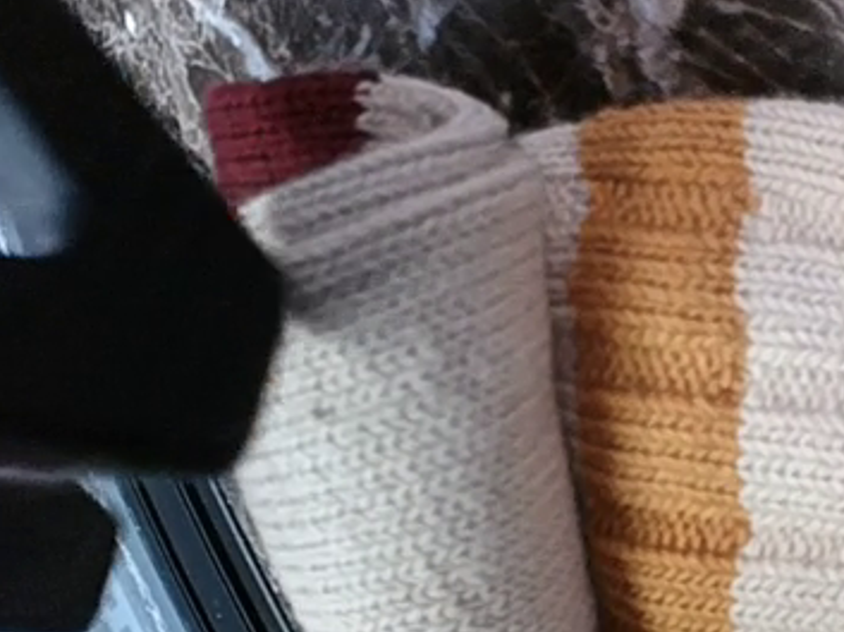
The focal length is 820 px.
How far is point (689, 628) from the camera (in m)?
0.07
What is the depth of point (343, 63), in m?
0.09
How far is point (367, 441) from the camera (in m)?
0.06
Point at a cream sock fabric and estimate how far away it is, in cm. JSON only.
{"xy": [407, 489], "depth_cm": 6.0}
